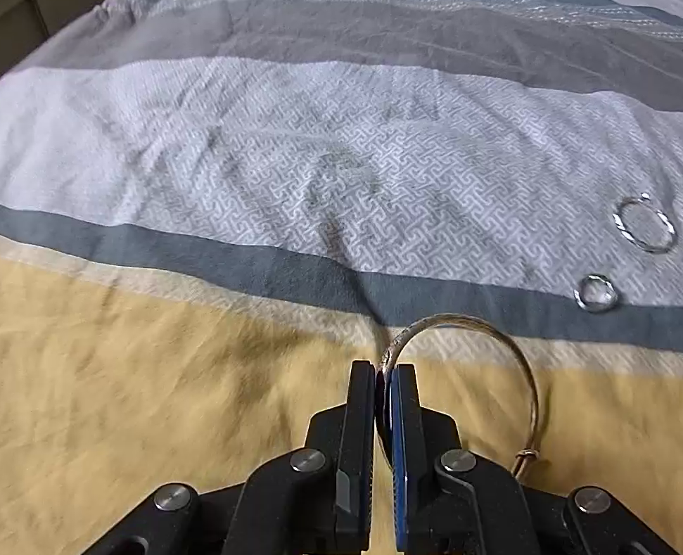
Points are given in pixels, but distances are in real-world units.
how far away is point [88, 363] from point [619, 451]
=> 224 millimetres.
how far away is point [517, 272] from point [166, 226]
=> 172 millimetres.
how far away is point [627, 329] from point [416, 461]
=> 142 millimetres.
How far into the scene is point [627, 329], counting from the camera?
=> 160 millimetres.
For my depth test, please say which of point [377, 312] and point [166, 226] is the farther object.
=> Point [166, 226].
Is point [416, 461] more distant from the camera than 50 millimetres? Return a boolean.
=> True
